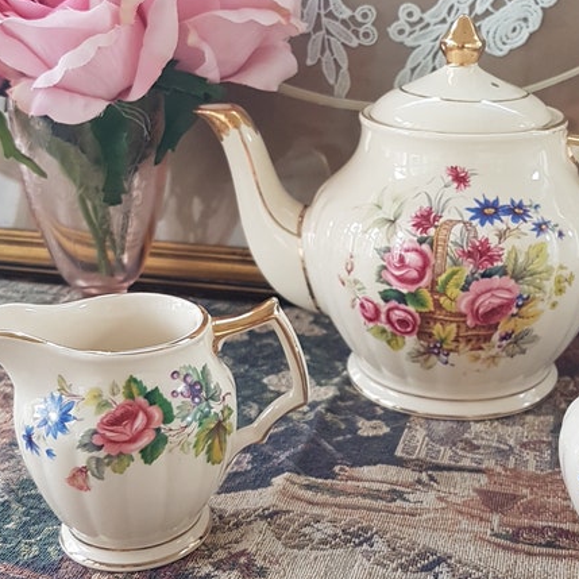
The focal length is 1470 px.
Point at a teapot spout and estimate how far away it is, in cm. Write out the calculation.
Position in the image: (263, 204)
Opposite edges: (223, 104), (309, 309)
Size in pixels = √((309 − 223)² + (309 − 104)²) = 222 px
Actual size ≈ 10.9 cm
Depth = focal length × actual size / size in pixels = 1470 × 10.9 / 222 = 72.2 cm
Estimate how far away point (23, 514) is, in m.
0.61
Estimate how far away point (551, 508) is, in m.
0.63
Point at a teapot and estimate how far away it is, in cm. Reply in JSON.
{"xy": [454, 235], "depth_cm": 66.5}
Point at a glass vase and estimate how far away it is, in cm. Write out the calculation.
Position in the image: (95, 192)
Opposite edges: (89, 122), (103, 292)
Size in pixels = √((103 − 89)² + (292 − 122)²) = 171 px
Actual size ≈ 8.8 cm
Depth = focal length × actual size / size in pixels = 1470 × 8.8 / 171 = 75.6 cm
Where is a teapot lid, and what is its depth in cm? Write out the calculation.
Position in the image: (462, 95)
Opposite edges: (371, 104), (560, 114)
Size in pixels = √((560 − 371)² + (114 − 104)²) = 189 px
Actual size ≈ 8.9 cm
Depth = focal length × actual size / size in pixels = 1470 × 8.9 / 189 = 69.2 cm
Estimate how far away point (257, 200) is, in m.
0.72
